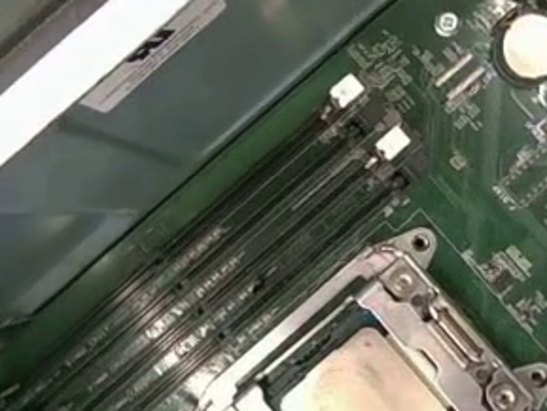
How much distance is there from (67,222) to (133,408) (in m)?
0.076

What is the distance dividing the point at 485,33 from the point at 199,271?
117 millimetres

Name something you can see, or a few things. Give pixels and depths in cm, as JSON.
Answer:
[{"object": "chip", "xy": [368, 402], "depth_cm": 22.7}]

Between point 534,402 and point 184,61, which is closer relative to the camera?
point 184,61

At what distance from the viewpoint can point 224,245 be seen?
236 mm

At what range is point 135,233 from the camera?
0.789ft

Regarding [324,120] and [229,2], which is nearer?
[229,2]

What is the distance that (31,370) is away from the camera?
0.242 meters

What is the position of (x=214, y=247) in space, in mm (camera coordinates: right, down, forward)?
(-18, 13, 236)

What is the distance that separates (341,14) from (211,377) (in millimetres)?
118

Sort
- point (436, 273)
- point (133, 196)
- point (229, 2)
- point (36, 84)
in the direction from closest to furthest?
point (36, 84), point (229, 2), point (133, 196), point (436, 273)

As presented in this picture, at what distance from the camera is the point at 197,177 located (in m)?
0.240

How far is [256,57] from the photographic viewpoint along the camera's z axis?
0.607 feet

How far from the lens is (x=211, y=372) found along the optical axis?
0.238 meters

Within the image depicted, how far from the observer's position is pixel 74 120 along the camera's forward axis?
0.429 ft

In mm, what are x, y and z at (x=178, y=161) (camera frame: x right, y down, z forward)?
(-27, -13, 218)

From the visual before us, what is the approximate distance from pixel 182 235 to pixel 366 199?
58mm

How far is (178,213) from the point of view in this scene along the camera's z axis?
240 mm
